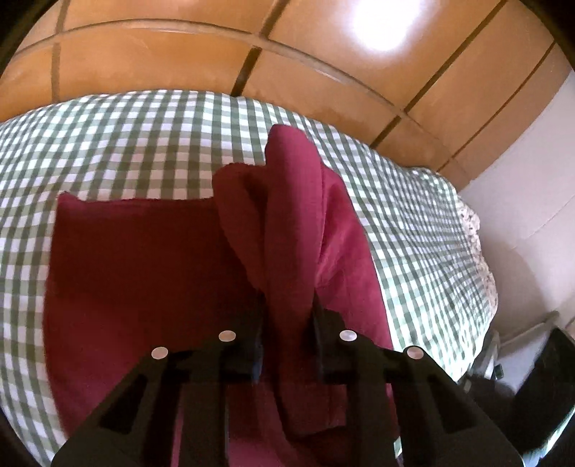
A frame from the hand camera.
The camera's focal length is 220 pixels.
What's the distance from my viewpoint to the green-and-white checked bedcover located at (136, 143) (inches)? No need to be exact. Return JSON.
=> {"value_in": 9}
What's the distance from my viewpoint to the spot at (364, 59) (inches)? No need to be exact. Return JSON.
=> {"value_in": 12}
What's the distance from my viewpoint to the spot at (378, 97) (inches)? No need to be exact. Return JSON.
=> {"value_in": 16}
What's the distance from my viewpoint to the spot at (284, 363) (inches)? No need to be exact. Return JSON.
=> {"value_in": 4}
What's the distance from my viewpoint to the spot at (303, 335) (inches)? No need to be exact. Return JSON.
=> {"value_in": 4}
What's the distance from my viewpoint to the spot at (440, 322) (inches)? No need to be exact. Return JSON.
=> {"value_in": 12}
